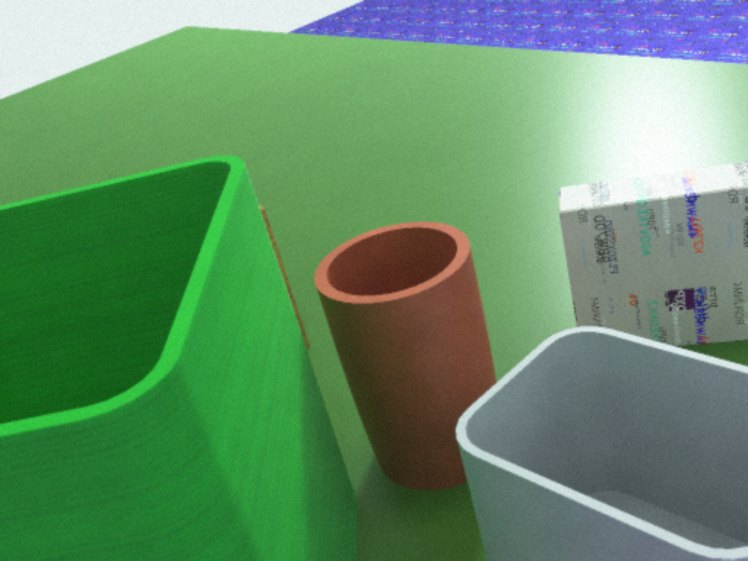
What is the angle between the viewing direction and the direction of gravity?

about 62 deg

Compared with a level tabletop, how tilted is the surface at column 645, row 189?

about 0 deg

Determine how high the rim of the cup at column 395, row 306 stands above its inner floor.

about 0.093 m

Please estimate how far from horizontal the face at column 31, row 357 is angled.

about 90 deg

